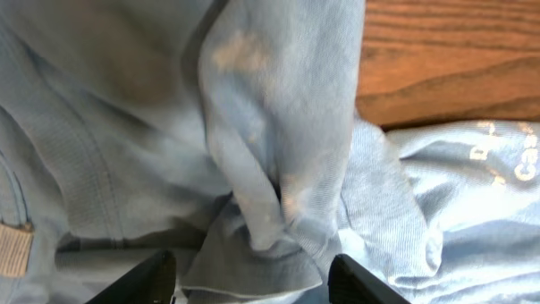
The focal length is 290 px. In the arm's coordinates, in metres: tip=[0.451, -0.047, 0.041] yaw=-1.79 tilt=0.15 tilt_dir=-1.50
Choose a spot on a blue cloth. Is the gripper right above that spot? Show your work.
Blue cloth: pixel (163, 125)
Going straight down, the gripper lands at: (243, 218)
Offset right in the picture ≈ -0.030 m
Offset up in the picture ≈ 0.035 m
Picture right, in the arm's axes = (cos(yaw), sin(yaw)) = (cos(-1.79), sin(-1.79)) = (-0.217, -0.976)
Picture up, in the arm's axes = (-sin(yaw), cos(yaw)) = (0.976, -0.217)
Move = offset right × picture right + offset up × picture up = -0.030 × (-0.217, -0.976) + 0.035 × (0.976, -0.217) = (0.041, 0.022) m
New position = tip + move = (0.451, -0.047) + (0.041, 0.022) = (0.492, -0.025) m
Length of the move = √(0.041² + 0.022²) = 0.047 m
Lined up (within 0.02 m)? 0.047 ≥ 0.02, so no
